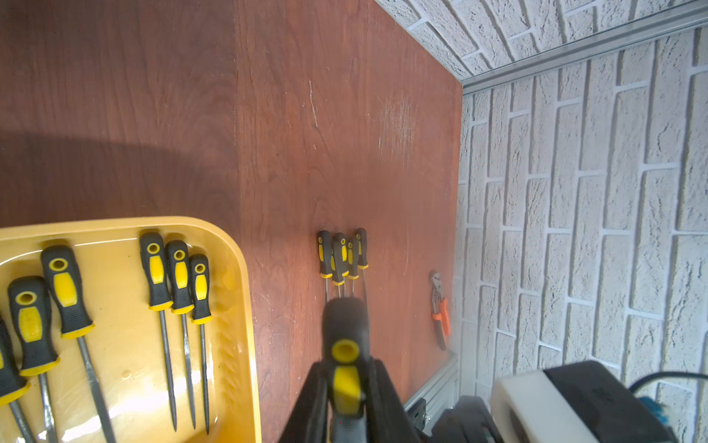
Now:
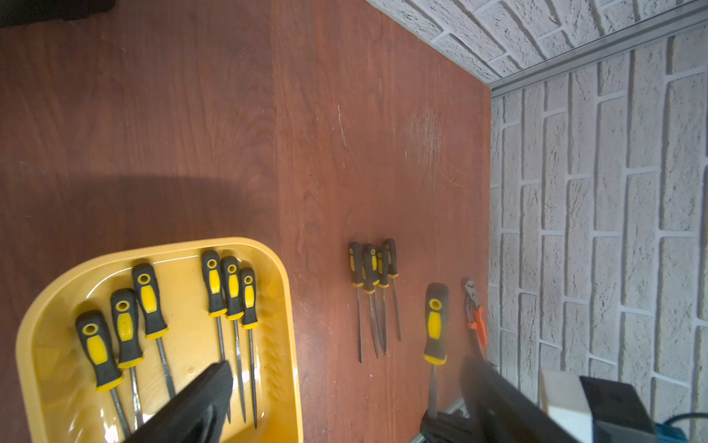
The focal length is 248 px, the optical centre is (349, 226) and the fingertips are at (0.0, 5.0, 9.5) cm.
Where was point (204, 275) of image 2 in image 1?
[143, 261]
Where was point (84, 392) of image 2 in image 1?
out of view
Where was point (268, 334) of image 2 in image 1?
[223, 329]
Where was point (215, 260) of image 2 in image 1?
[158, 245]
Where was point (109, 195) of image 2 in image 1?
[7, 155]
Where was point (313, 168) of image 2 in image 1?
[280, 147]
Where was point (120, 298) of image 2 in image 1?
[22, 288]
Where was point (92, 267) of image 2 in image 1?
out of view
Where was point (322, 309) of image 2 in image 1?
[287, 301]
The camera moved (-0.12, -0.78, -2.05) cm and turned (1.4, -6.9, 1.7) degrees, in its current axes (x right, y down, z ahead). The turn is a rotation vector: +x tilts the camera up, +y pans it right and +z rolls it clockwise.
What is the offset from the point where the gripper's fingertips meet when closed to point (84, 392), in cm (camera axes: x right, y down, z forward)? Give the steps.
Same point in image 1: out of view, so can't triangulate
Depth ≈ 19.3 cm
Right of the camera ≈ -20.8 cm
Down from the camera ≈ 12.1 cm
From the fingertips = (right, down, depth) − fingertips = (-20.8, 12.1, 19.3) − (0.0, 5.0, 9.5) = (-20.8, 7.1, 9.8) cm
Would the fingertips close on that exact spot? no
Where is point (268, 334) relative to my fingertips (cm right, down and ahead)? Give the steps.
Same point in image 1: (223, 329)
Lens distortion: small
Corrected for the turn = (223, 329) rotated by (-1.4, 6.9, -1.7) degrees = (260, 334)
Parallax in x = 260 − 268 = -8 px, too small to triangulate
Depth ≈ 27.3 cm
Right of the camera ≈ -8.9 cm
Down from the camera ≈ 11.1 cm
From the fingertips = (right, down, depth) − fingertips = (-8.9, 11.1, 27.3) − (0.0, 5.0, 9.5) = (-8.9, 6.1, 17.8) cm
Would the fingertips close on that exact spot? no
